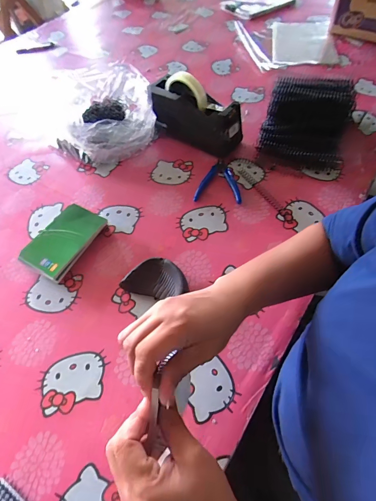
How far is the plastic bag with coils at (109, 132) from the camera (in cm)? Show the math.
Opposite edges: (106, 66), (105, 164)
True span across the view ≈ 20.5 cm
Apparent span = √((106 − 105)² + (164 − 66)²) = 98 px
Focal length ≈ 310 px
Depth = focal length × true span ÷ apparent span = 310 × 20.5 ÷ 98 = 64.8 cm
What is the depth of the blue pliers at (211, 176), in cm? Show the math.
Opposite edges: (193, 198), (241, 198)
True span across the view ≈ 9.3 cm
Apparent span = 241 − 193 = 48 px
Depth = focal length × true span ÷ apparent span = 310 × 9.3 ÷ 48 = 60.1 cm
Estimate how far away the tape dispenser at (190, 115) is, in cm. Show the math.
Opposite edges: (150, 86), (241, 141)
True span across the view ≈ 21.9 cm
Apparent span = √((241 − 150)² + (141 − 86)²) = 106 px
Depth = focal length × true span ÷ apparent span = 310 × 21.9 ÷ 106 = 64.0 cm
